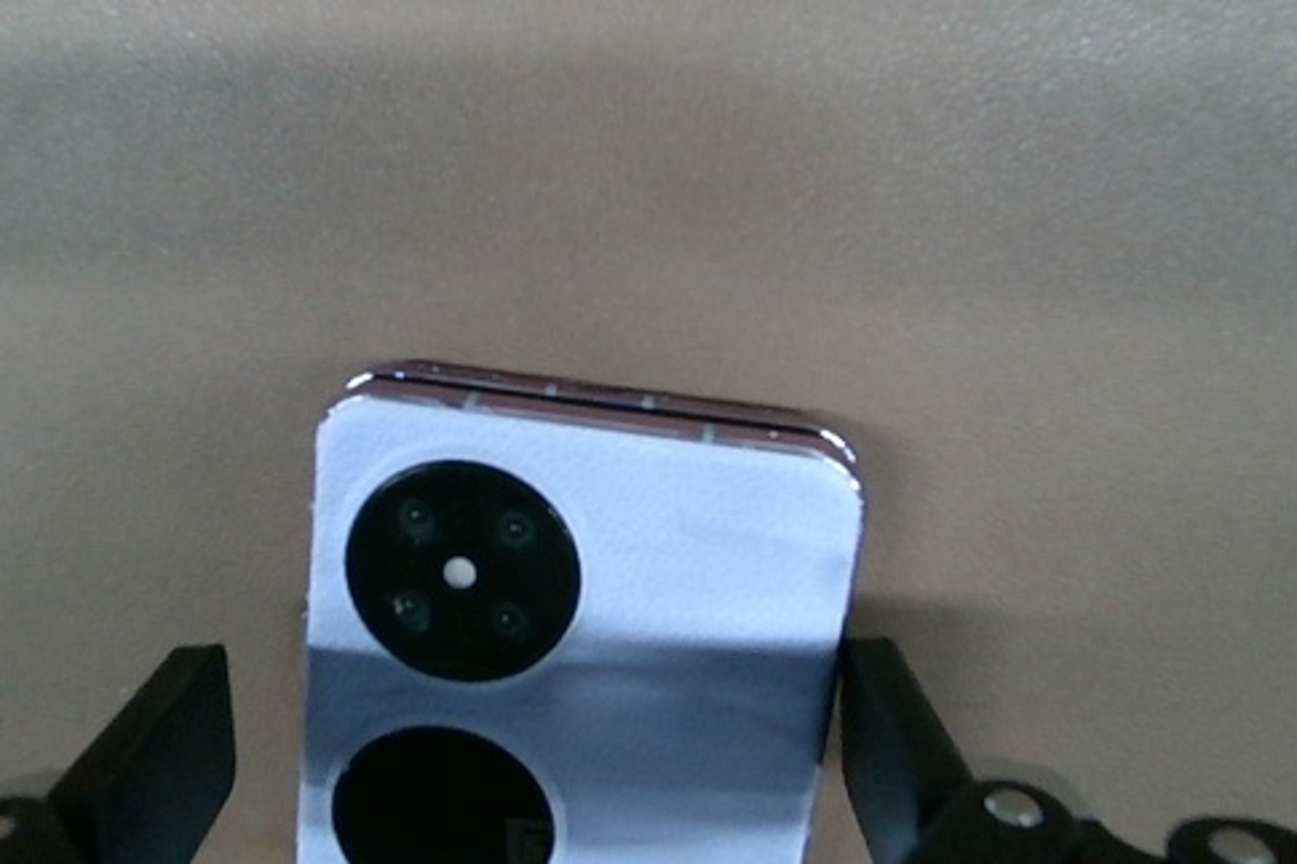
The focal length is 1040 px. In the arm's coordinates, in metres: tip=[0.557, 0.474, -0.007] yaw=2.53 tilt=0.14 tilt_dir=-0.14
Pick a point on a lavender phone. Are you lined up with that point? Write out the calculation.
Lavender phone: at (578, 667)
Spot straight below the gripper: (537, 659)
Offset right in the picture ≈ 0.009 m
Offset up in the picture ≈ 0.011 m
Picture right, in the arm's axes = (cos(yaw), sin(yaw)) = (cos(2.53), sin(2.53)) = (-0.819, 0.574)
Picture up, in the arm's axes = (-sin(yaw), cos(yaw)) = (-0.574, -0.819)
Move = offset right * picture right + offset up * picture up = 0.009 * (-0.819, 0.574) + 0.011 * (-0.574, -0.819) = (-0.014, -0.004) m
Target = tip + move = (0.557, 0.474) + (-0.014, -0.004) = (0.543, 0.470) m
Distance to move = sqrt((-0.014)^2 + (-0.004)^2) = 0.015 m
Lined up (within 0.02 m)? 0.015 < 0.02, so yes
